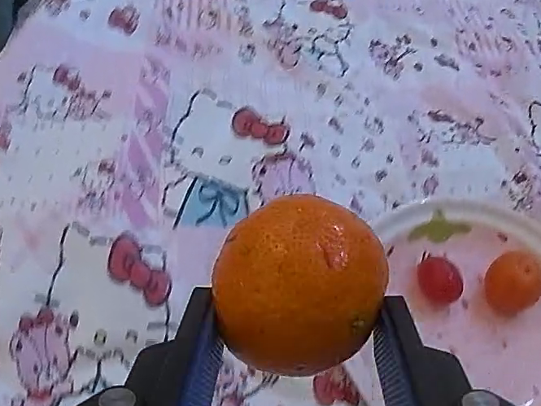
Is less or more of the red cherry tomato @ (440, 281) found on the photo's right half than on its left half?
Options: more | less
more
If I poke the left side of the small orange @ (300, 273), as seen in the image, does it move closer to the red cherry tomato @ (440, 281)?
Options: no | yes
yes
